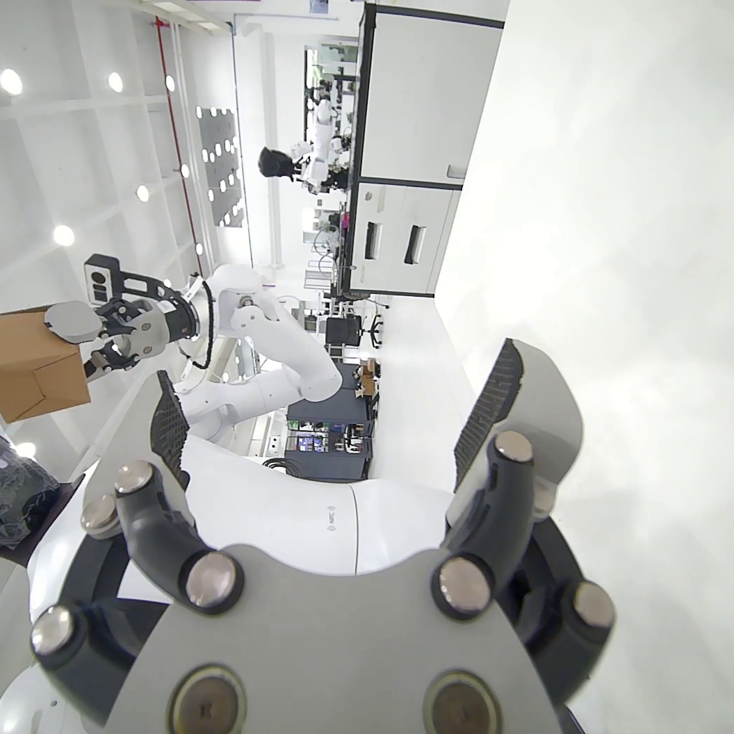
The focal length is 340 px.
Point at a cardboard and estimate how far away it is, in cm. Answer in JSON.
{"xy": [29, 370], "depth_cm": 31.5}
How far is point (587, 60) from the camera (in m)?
0.328
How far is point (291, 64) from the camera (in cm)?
557.9
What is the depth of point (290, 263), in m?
6.612
